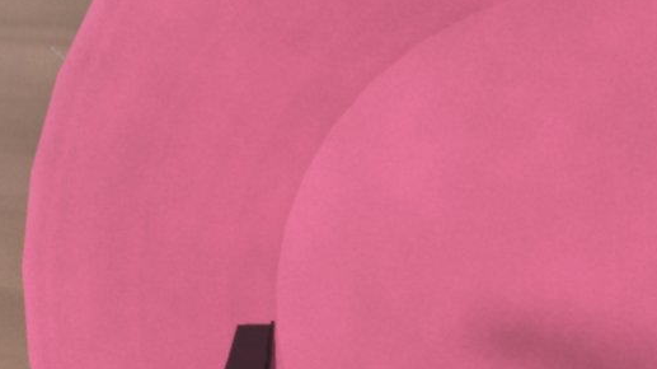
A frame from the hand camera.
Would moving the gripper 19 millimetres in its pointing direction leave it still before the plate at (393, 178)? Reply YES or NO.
YES
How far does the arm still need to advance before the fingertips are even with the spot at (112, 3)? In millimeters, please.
38
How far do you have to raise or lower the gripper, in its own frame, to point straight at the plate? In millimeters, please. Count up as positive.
16
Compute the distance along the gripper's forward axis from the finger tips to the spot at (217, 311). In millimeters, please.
34
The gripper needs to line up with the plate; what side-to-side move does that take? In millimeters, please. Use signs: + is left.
13
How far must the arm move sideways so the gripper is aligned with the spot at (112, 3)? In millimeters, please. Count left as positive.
69
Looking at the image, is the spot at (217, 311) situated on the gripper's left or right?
left
